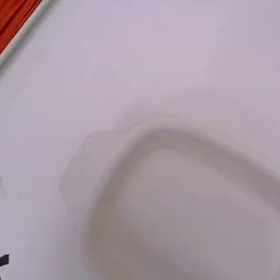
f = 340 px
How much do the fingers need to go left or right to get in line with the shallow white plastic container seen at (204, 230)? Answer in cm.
right: 3.5
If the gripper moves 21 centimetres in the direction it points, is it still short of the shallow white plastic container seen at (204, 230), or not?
no
